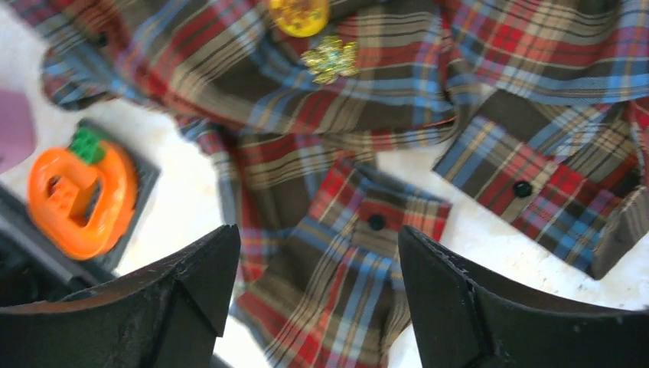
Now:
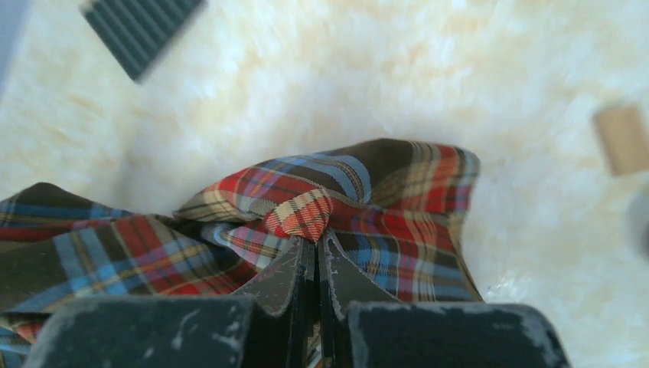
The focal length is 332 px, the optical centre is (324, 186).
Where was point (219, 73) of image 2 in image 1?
out of view
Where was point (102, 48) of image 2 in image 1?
out of view
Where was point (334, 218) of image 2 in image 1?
moved
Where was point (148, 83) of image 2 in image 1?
out of view
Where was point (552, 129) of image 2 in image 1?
out of view
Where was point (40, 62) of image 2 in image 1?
out of view
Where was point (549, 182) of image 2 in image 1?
out of view
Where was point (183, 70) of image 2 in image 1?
out of view
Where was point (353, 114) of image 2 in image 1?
out of view
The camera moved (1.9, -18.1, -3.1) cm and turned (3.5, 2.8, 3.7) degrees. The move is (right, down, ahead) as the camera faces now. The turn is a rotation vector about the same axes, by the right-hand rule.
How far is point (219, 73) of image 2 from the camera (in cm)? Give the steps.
Match in image 1: out of view, so can't triangulate
Depth by eye: about 36.3 cm
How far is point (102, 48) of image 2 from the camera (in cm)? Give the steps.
Match in image 1: out of view, so can't triangulate
Depth by eye: about 41.4 cm
